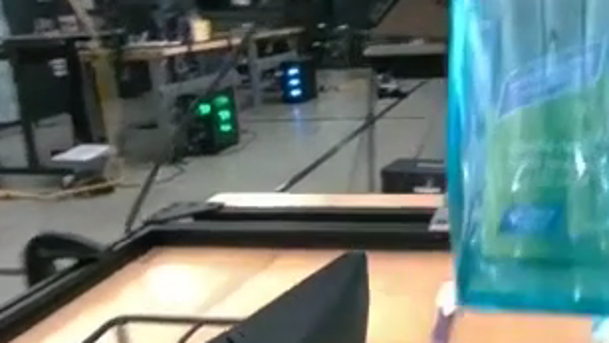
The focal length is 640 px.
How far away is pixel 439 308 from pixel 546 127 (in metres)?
0.385

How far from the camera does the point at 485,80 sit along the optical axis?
0.100 m

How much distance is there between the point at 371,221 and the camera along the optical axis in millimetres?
647

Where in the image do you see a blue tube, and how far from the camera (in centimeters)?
(554, 96), 9.5 centimeters

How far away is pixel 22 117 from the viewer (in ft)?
14.696

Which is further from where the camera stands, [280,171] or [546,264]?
[280,171]

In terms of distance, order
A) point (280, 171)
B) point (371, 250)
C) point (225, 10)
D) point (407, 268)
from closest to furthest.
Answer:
point (225, 10) < point (407, 268) < point (371, 250) < point (280, 171)

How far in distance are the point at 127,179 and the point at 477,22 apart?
436.5cm

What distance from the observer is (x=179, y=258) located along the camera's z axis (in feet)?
2.120

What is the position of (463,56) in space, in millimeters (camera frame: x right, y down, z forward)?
(26, -19, 103)

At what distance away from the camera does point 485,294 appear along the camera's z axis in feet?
0.331

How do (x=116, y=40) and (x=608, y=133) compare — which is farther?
(x=116, y=40)

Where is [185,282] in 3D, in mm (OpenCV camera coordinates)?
(-98, 96, 589)

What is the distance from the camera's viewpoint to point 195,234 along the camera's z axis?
0.674 m

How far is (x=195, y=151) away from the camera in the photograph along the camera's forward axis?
4.753 meters

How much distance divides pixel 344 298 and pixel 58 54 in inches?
188.74

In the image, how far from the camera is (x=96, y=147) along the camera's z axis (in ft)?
14.656

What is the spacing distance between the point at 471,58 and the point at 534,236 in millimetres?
31
